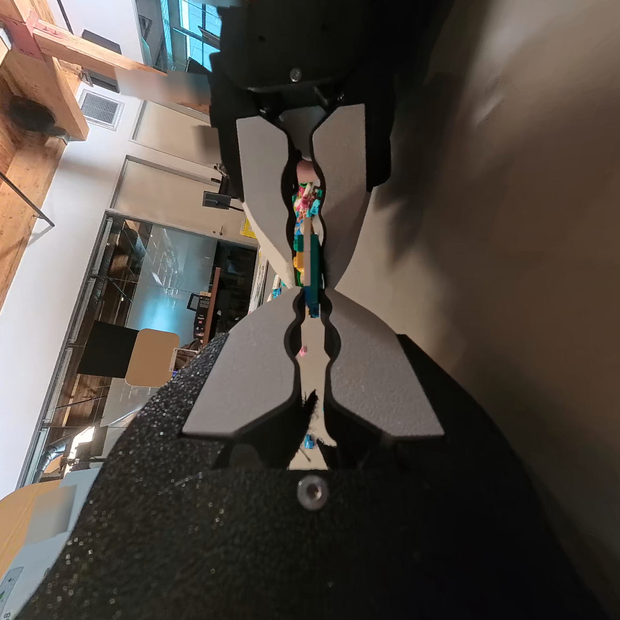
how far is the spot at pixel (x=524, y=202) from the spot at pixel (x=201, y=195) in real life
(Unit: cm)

488.0

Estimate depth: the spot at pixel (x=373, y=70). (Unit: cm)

12.4

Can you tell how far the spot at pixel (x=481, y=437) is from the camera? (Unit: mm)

63

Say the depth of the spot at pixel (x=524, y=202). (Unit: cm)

9.1

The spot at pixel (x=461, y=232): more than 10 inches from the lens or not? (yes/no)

No

